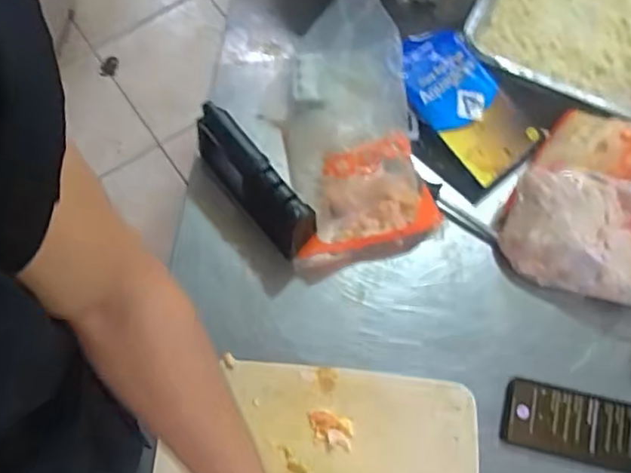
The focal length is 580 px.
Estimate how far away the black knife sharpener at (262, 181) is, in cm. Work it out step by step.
Endpoints: (198, 120), (306, 243)
Real size ≈ 19.4 cm
Size in the image = √((306 − 198)² + (243 − 120)²) = 164 px
Distance = focal length × real size ÷ size in the image = 580 × 19.4 ÷ 164 = 68.6 cm
